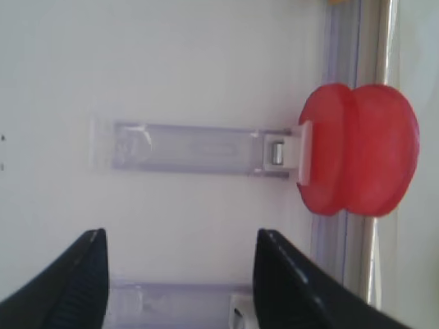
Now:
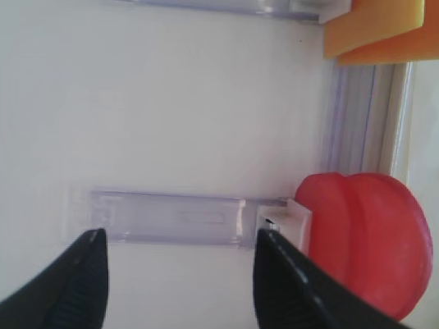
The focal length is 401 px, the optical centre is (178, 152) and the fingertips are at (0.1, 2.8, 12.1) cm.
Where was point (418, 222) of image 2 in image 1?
[411, 124]
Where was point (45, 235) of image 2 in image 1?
[74, 163]
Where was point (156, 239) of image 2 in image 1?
[173, 168]
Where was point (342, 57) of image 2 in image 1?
out of view
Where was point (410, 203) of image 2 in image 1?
[405, 108]
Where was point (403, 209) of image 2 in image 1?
[398, 114]
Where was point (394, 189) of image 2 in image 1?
[391, 97]
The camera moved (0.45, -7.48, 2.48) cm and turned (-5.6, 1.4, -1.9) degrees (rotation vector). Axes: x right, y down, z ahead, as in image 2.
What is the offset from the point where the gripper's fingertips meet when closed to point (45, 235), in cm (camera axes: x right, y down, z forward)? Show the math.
Match in image 1: (74, 163)
Lens distortion: small
Without the rotation = (74, 163) rotated by (5.6, -1.4, 1.9) degrees = (64, 120)
Parallax in y = 120 - 235 = -115 px
Pixels from centre = 120 - 152 = -32 px
Depth = (focal length * move down - pixels from centre * move ahead) / parallax = (401 * (-7.48) - (-32) * 2.48) / (-115) = (-2999.48 - (-79.36)) / (-115) = -2920.12 / (-115) = 25.4 cm
Right of the camera = (x - centre x) * depth / focal length = (45 - 178) * 25.4 / 401 = -8.4 cm
Down from the camera = (y - centre y) * depth / focal length = (235 - 152) * 25.4 / 401 = 5.3 cm
From the fingertips = (right, down, depth) - fingertips = (-8.4, 5.3, 25.4) - (0.1, 2.8, 12.1) = (-8.5, 2.5, 13.3) cm
Would the fingertips close on that exact spot? no
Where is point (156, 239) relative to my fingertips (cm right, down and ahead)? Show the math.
Match in image 1: (173, 168)
Lens distortion: small
Without the rotation = (173, 168) rotated by (5.6, -1.4, 1.9) degrees = (163, 128)
Parallax in y = 128 - 239 = -111 px
Pixels from centre = 128 - 152 = -24 px
Depth = (focal length * move down - pixels from centre * move ahead) / parallax = (401 * (-7.48) - (-24) * 2.48) / (-111) = (-2999.48 - (-59.52)) / (-111) = -2939.96 / (-111) = 26.5 cm
Right of the camera = (x - centre x) * depth / focal length = (156 - 178) * 26.5 / 401 = -1.5 cm
Down from the camera = (y - centre y) * depth / focal length = (239 - 152) * 26.5 / 401 = 5.7 cm
From the fingertips = (right, down, depth) - fingertips = (-1.5, 5.7, 26.5) - (0.1, 2.8, 12.1) = (-1.6, 2.9, 14.4) cm
Would the fingertips close on that exact spot? no
